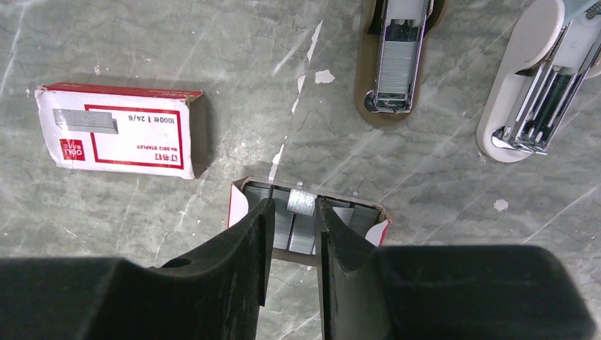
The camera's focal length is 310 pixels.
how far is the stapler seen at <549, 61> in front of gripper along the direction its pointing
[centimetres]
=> 2.2 cm along the approach axis.
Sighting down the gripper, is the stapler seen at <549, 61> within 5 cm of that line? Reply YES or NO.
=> NO
